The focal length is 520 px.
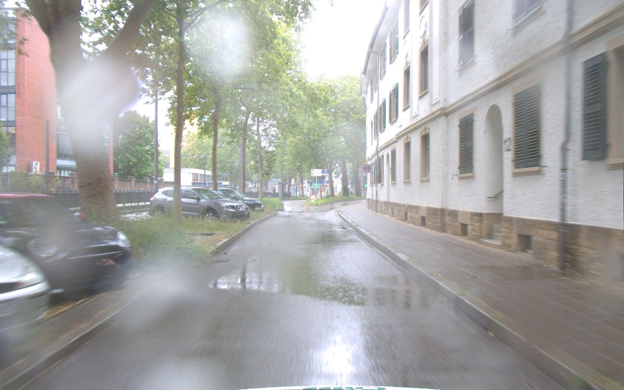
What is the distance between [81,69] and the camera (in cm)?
1125

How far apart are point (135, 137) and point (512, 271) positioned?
69726 mm

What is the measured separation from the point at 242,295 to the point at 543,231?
19.0 feet

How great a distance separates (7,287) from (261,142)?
42860mm

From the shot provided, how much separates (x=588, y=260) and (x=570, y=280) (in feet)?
2.09

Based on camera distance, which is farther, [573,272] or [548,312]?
[573,272]

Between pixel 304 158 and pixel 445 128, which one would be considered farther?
pixel 304 158

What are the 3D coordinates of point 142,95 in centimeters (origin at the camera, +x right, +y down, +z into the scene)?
(-961, -506, 2888)

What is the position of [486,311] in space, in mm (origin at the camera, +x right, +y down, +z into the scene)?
(2066, 1388, 6395)

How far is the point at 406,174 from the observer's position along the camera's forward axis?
74.7 feet

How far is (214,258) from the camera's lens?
12.9m

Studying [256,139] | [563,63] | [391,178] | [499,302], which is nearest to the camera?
[499,302]

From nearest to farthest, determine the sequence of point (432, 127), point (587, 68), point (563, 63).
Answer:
point (587, 68) < point (563, 63) < point (432, 127)

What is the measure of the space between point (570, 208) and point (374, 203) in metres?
26.7

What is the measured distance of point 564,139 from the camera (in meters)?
9.36

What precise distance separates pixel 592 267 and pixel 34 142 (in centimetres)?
5416

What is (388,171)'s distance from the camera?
29026 millimetres

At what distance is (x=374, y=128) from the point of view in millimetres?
35782

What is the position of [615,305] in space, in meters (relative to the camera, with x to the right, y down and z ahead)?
(3.65, 1.32, 6.41)

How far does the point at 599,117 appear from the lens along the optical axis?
8058 mm

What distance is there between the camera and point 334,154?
71.6m

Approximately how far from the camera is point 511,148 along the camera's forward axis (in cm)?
1173

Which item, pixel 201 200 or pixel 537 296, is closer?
pixel 537 296
